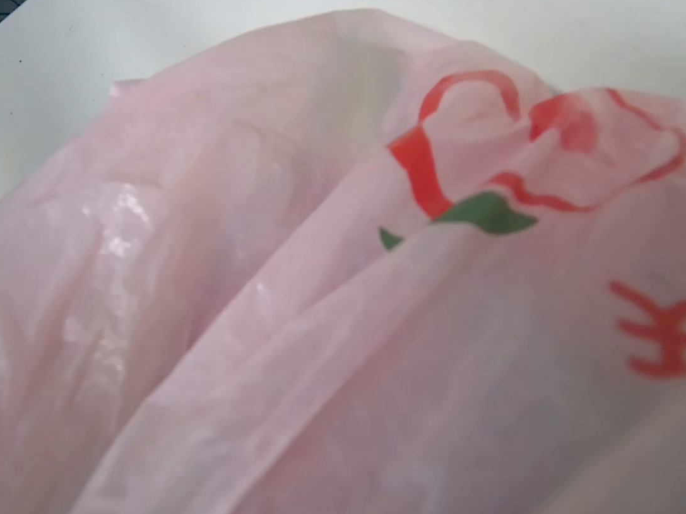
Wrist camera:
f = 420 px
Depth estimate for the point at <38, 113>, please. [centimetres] 22.3 centimetres
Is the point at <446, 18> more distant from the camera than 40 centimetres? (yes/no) No
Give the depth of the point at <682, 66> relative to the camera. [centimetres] 15.8 centimetres
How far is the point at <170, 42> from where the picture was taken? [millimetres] 217 millimetres
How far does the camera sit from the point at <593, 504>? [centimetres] 10.3 centimetres
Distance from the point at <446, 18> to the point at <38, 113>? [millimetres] 210 millimetres
